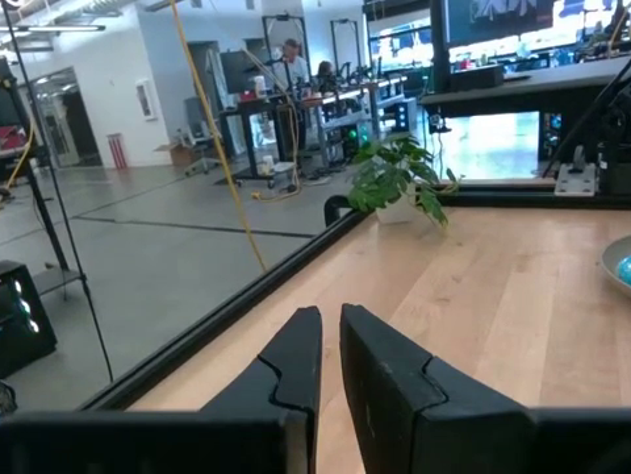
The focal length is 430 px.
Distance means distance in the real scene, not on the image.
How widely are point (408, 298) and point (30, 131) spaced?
85.52 inches

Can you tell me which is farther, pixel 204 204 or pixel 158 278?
pixel 204 204

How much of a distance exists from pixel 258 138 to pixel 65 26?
2375 millimetres

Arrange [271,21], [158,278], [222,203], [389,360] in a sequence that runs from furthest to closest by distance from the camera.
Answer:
[271,21] → [222,203] → [158,278] → [389,360]

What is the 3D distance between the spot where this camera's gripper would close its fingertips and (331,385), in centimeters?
26.9

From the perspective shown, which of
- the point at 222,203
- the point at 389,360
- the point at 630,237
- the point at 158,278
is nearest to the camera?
the point at 389,360

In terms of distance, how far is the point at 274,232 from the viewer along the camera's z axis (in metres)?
2.791

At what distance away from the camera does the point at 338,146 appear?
4110 mm

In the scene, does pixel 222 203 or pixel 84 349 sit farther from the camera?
pixel 222 203

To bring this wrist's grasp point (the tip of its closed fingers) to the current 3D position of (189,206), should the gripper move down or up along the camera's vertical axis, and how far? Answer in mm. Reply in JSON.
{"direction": "up", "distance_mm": 296}

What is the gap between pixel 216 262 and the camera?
2.457 meters

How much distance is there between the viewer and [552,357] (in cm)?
35.5

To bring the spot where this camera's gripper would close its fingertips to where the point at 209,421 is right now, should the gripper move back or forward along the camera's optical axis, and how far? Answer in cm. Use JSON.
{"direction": "back", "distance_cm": 7.5}

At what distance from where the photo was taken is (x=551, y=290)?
447mm

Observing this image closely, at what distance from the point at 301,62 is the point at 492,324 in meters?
4.167

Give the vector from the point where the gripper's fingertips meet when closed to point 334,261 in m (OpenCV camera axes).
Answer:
(0.022, 0.013, 0.478)

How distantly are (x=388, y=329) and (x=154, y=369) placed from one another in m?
0.358

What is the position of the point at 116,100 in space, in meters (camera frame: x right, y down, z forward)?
(-2.295, -1.566, 4.735)

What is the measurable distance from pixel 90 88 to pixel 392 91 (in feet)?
10.640

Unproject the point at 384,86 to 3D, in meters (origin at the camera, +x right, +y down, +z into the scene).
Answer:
(0.668, -1.480, 4.244)

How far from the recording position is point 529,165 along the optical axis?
2922 millimetres

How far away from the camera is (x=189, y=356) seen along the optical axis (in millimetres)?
420

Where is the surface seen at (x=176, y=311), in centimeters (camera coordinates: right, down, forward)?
(-66.2, 35.3, 197.7)

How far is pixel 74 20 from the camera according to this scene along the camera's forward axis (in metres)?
4.342

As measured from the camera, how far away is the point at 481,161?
3.039 metres

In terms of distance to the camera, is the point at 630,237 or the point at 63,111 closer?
the point at 630,237

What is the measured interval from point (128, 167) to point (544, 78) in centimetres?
498.0
